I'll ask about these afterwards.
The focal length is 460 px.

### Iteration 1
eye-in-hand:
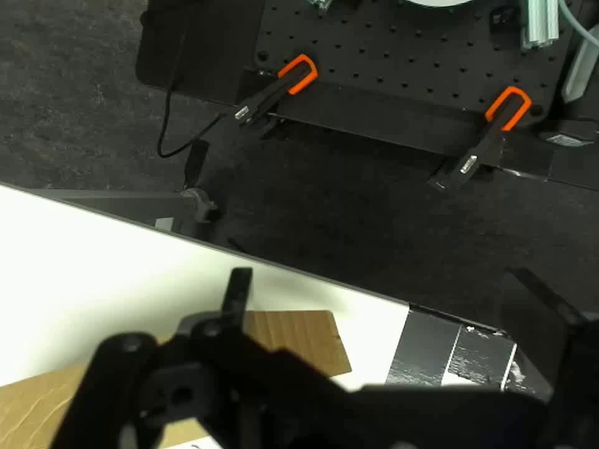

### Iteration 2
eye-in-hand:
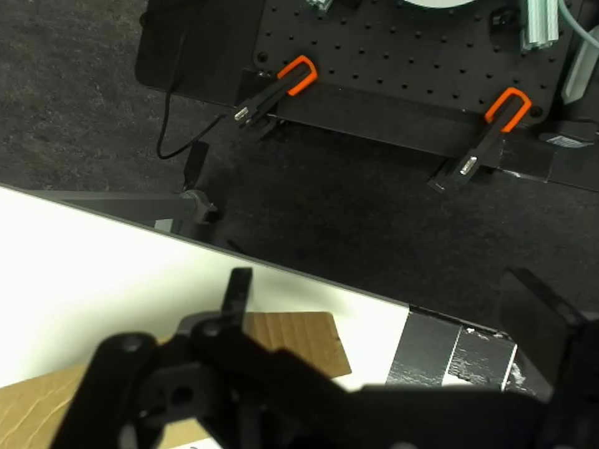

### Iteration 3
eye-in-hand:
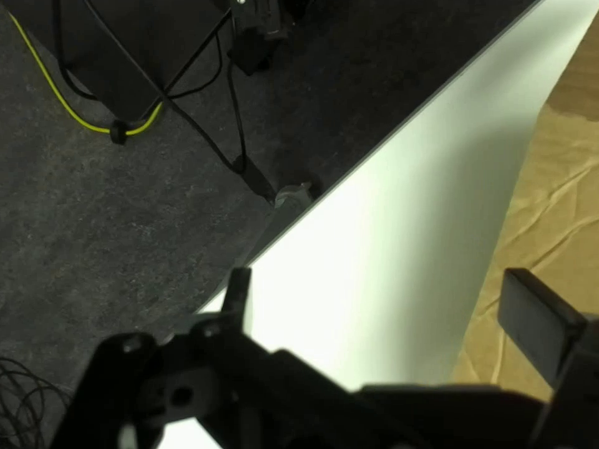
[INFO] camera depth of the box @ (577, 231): 0.20 m
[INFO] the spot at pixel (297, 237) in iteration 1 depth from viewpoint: 1.25 m
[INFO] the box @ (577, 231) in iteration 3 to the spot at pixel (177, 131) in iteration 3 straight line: 1.06 m
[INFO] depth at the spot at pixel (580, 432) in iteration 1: 0.07 m
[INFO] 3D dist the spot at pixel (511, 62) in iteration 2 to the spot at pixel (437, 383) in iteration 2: 0.32 m
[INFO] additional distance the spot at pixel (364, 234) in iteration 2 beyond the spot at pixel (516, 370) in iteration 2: 0.78 m
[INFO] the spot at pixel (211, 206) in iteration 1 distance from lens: 1.22 m
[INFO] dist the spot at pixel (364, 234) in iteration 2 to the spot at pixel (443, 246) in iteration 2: 0.20 m
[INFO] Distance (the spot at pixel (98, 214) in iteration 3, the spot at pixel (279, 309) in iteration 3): 1.04 m
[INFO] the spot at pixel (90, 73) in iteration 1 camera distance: 1.32 m
